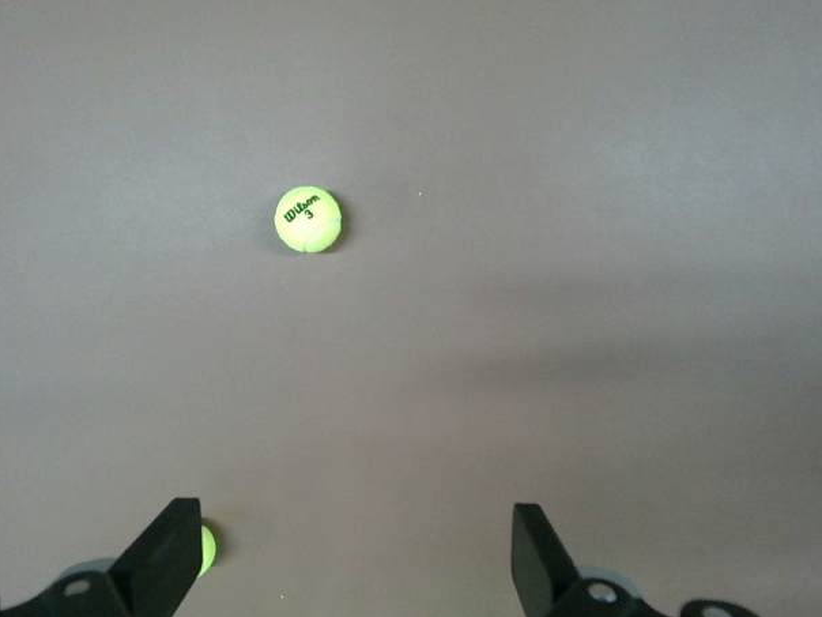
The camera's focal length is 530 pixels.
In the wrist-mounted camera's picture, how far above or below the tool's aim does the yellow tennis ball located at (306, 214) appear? 14.9 cm up
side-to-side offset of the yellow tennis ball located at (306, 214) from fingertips 7.5 cm to the left
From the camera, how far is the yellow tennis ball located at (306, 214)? About 53.4 cm
